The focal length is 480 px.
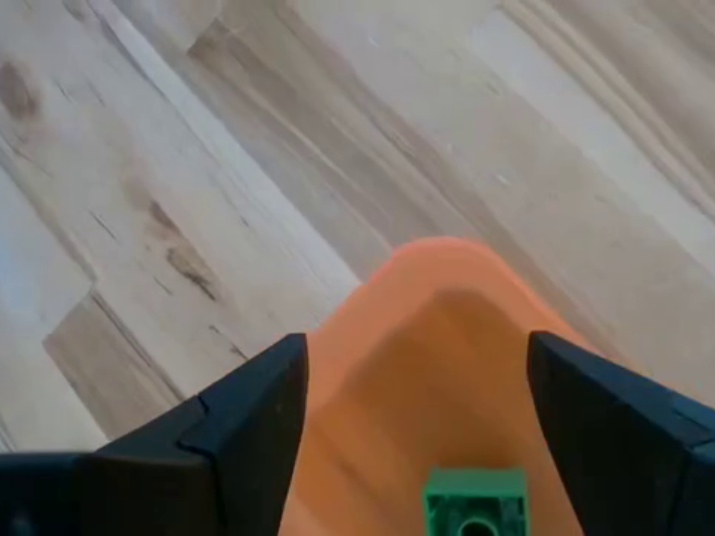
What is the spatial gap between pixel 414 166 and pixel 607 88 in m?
0.071

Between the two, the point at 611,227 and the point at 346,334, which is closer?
the point at 611,227

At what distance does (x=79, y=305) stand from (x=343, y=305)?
12.3cm

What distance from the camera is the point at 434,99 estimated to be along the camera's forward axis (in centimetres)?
17.9

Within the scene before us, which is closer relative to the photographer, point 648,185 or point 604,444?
point 604,444

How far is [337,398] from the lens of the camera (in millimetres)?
185

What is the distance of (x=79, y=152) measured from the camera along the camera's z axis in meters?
0.223

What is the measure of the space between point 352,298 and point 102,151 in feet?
0.437

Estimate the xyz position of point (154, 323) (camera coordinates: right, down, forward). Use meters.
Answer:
(-0.086, 0.024, 0.208)

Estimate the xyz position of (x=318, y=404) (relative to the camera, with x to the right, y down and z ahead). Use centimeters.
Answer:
(-1.5, 5.2, 18.7)

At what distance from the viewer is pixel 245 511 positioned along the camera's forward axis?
0.071 meters

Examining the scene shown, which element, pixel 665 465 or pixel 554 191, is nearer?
pixel 665 465

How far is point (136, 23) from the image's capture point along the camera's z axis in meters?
0.217

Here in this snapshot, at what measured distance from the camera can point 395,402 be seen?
0.179 m

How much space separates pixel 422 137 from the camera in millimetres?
179

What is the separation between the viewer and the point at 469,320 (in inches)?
6.79

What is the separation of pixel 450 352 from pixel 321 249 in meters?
0.062

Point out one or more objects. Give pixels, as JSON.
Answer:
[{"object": "green block", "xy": [477, 499]}]
